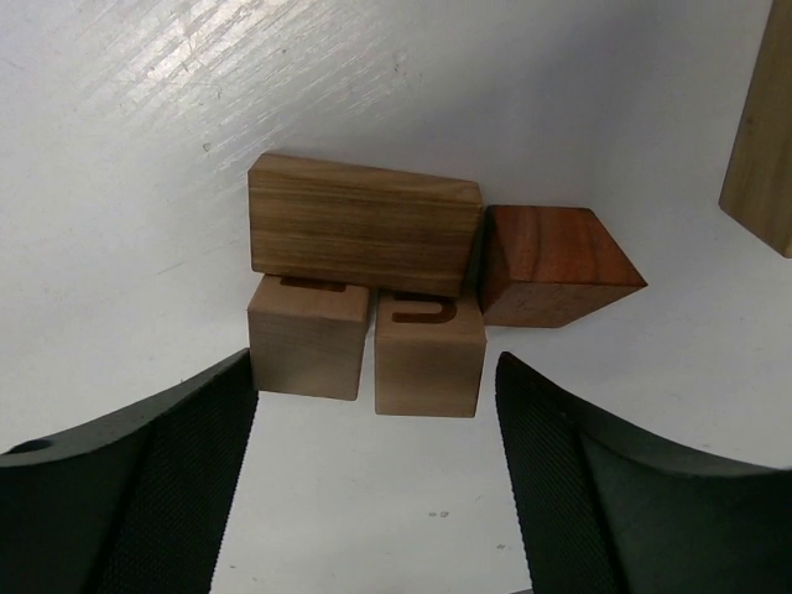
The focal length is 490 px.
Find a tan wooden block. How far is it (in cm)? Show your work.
Pixel: (306, 324)
Endpoints: (249, 330), (363, 344)
Apparent size = √((363 - 249)² + (344 - 330)²) = 115 px
Real size ≈ 3.1 cm
Depth = focal length · real size / apparent size = 490 · 3.1 / 115 = 13.2 cm
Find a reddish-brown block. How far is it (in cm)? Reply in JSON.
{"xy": [553, 266], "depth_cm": 11.1}
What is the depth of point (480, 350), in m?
0.129
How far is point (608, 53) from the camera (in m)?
0.114
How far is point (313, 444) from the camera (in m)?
0.195
